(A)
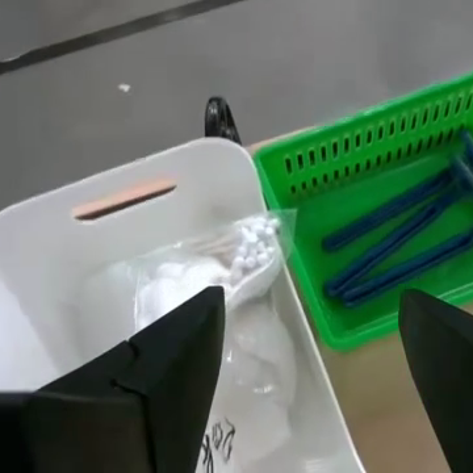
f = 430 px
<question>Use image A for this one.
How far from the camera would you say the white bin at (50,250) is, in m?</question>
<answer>0.229 m.</answer>
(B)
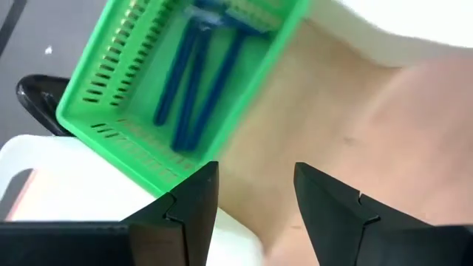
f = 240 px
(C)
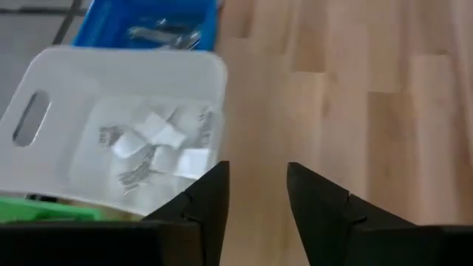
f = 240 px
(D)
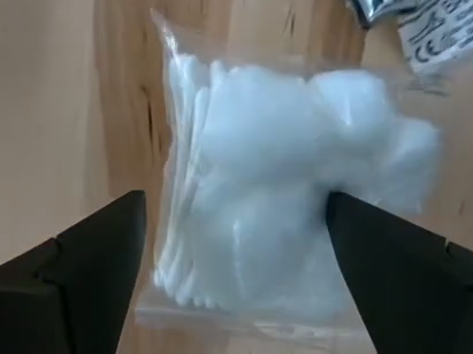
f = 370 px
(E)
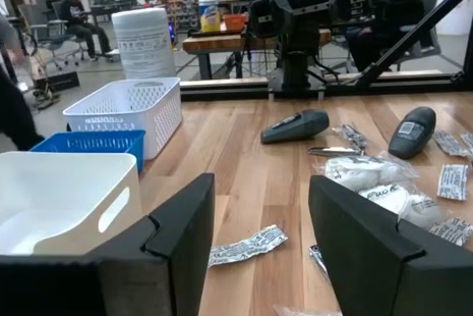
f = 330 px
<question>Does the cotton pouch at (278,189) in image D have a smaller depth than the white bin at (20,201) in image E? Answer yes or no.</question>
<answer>Yes.</answer>
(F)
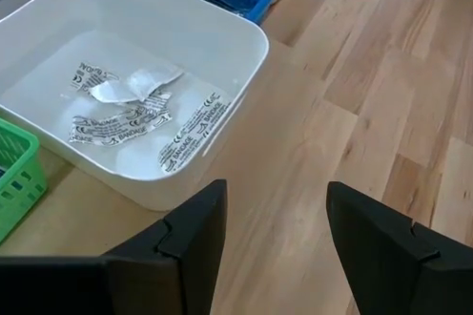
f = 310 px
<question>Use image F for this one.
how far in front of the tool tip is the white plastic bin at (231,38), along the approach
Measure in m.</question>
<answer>0.149 m.</answer>
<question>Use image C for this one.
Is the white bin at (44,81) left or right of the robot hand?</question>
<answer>Left.</answer>
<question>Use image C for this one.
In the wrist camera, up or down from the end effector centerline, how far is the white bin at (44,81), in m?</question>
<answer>Up by 0.025 m.</answer>
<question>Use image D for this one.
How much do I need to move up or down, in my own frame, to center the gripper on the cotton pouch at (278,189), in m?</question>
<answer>Up by 0.011 m.</answer>
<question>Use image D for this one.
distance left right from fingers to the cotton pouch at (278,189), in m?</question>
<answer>Right by 0.010 m.</answer>
